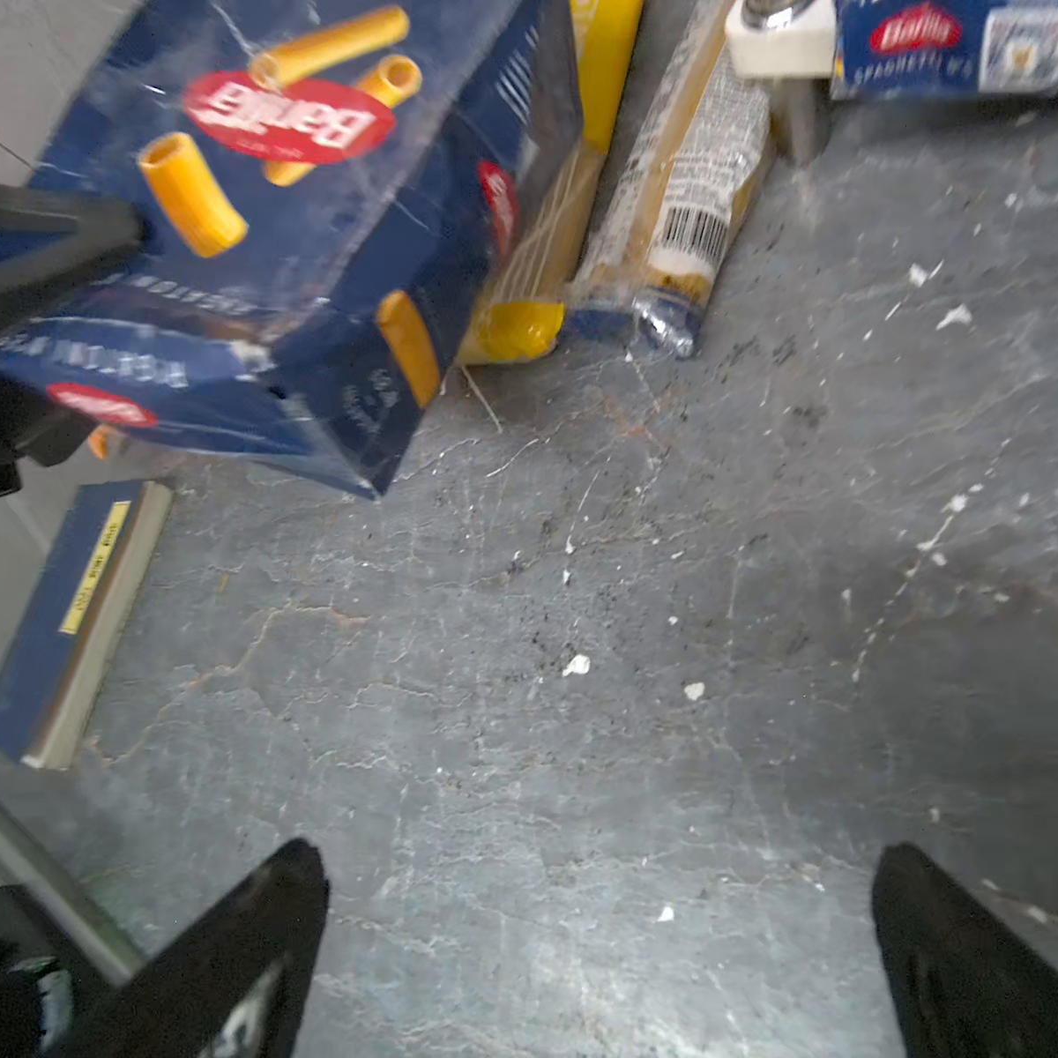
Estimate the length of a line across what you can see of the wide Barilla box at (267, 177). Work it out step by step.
Physical size ≈ 15.7 cm
Edges: (85, 83), (481, 287)
Size in the image = √((481 − 85)² + (287 − 83)²) = 445 px
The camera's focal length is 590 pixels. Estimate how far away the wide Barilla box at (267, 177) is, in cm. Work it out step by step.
Depth = focal length × physical size ÷ size in the image = 590 × 15.7 ÷ 445 = 20.8 cm
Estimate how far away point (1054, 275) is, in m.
0.218
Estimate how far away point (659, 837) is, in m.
0.215
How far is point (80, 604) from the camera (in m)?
0.410
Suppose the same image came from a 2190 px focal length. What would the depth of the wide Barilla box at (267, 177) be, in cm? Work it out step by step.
Depth = focal length × physical size ÷ size in the image = 2190 × 15.7 ÷ 445 = 77.3 cm
